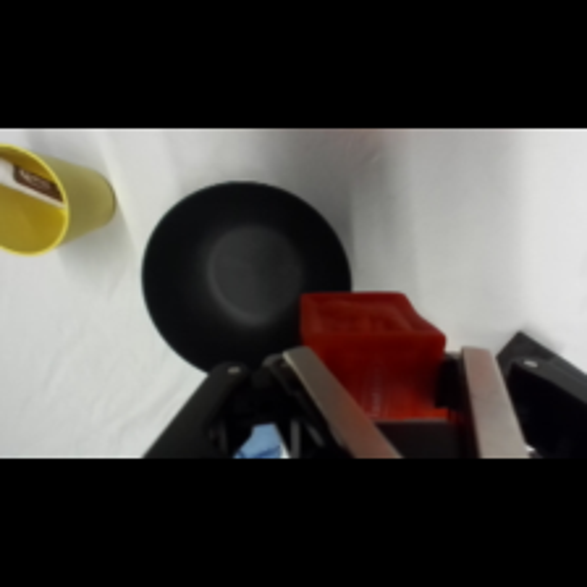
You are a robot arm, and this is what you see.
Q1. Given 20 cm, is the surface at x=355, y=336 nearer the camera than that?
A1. yes

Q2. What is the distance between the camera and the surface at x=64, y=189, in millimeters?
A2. Estimated at 233 mm.

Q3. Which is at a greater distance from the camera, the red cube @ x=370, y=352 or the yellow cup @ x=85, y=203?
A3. The yellow cup is further away.

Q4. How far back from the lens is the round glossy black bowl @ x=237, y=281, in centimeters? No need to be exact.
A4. 33 cm from the camera.

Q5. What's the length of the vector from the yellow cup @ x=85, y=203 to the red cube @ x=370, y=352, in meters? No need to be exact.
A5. Estimated: 0.26 m.

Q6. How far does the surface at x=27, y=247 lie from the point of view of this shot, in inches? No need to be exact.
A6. That's 10 in.

